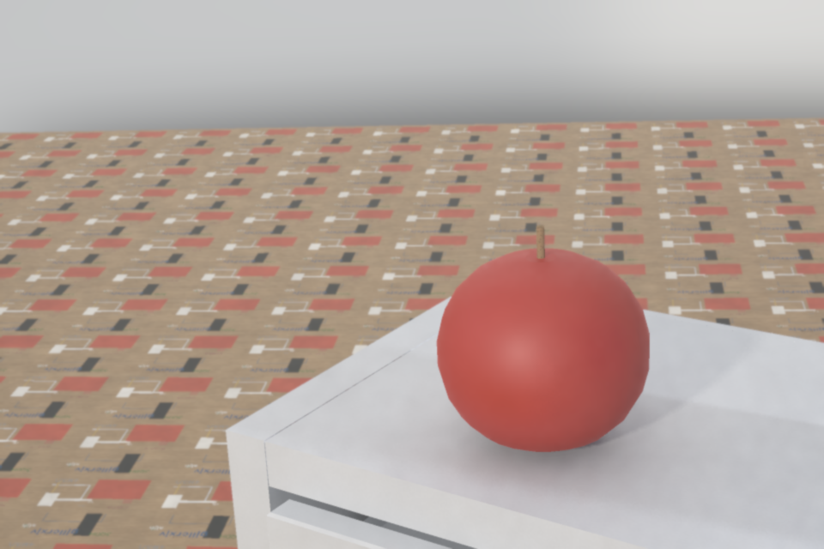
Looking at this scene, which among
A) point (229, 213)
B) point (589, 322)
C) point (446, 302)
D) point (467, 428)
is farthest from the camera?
point (229, 213)

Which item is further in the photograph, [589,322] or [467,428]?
[467,428]

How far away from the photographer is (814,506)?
0.44m

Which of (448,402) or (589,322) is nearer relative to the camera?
(589,322)

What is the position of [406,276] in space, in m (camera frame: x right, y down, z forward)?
(-0.014, 0.005, 3.682)

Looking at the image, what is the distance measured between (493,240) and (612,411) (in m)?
3.45

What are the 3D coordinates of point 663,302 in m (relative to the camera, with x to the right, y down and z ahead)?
(0.578, 0.064, 3.434)

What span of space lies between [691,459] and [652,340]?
0.10 metres

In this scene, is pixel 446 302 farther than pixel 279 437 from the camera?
Yes

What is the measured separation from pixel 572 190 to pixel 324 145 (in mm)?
976

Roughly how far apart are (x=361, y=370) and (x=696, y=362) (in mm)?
121

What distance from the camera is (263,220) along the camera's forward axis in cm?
416.2

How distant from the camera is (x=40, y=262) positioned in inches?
154.33

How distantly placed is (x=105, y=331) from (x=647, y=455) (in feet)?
10.07

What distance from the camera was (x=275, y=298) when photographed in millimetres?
3588

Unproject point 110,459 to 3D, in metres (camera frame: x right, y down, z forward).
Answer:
(-0.569, 0.349, 2.825)

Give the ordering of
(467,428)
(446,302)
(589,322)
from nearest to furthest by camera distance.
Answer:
(589,322) → (467,428) → (446,302)

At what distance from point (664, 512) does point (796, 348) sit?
133 millimetres

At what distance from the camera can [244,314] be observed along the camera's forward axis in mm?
3497

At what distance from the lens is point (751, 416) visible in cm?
49.5

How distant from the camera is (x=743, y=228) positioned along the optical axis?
12.772 feet

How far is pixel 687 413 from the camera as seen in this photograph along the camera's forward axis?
50.0 centimetres

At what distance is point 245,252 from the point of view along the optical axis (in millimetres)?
3915
